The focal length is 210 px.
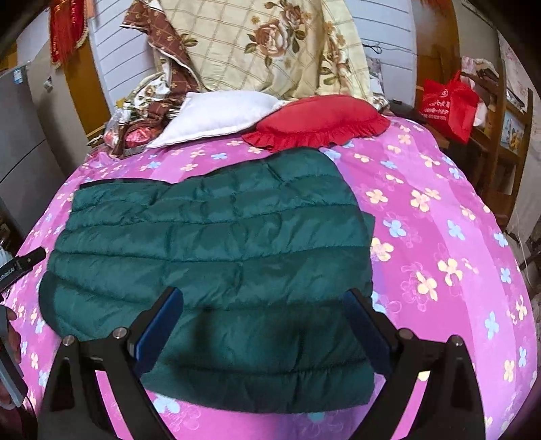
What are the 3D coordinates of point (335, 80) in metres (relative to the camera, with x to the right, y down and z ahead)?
(0.284, -0.572, 0.597)

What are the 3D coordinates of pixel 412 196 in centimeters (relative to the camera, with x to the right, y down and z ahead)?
(26.0, -6.1, 28.4)

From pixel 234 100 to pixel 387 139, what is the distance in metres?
0.48

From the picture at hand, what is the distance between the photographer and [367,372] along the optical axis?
0.10m

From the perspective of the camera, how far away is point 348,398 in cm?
9.2

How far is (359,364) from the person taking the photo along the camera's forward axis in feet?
0.34

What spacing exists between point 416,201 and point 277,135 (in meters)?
0.34

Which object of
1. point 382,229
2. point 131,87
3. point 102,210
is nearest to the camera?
point 102,210

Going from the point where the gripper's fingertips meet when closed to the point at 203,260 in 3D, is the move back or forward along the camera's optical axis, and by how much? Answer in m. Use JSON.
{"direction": "forward", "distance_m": 0.047}

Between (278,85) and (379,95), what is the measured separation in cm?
43.3

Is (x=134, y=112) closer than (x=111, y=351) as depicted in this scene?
No

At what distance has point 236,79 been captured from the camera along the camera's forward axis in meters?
0.72

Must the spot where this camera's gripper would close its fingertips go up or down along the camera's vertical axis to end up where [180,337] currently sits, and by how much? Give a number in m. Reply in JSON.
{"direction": "down", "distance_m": 0.038}

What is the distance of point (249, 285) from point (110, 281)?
13.9 centimetres

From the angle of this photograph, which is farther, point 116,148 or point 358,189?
point 116,148

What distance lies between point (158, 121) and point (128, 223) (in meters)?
0.74

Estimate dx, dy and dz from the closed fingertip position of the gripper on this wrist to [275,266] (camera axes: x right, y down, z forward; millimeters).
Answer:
(10, -10, 30)

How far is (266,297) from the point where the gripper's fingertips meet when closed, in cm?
1.7

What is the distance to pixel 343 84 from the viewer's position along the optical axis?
56.9cm

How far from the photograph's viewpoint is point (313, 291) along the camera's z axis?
0.456 ft

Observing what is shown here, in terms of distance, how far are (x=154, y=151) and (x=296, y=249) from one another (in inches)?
25.63

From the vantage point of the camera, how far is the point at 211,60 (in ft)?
2.12

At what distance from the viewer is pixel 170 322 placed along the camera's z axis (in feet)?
0.30

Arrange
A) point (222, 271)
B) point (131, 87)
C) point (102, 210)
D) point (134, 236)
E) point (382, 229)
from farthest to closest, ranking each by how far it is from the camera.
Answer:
point (131, 87) → point (382, 229) → point (102, 210) → point (134, 236) → point (222, 271)

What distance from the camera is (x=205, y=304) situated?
14.4 centimetres

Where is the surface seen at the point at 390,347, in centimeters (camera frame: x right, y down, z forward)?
(5.0, 4.5, 5.9)

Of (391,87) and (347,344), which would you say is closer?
(347,344)
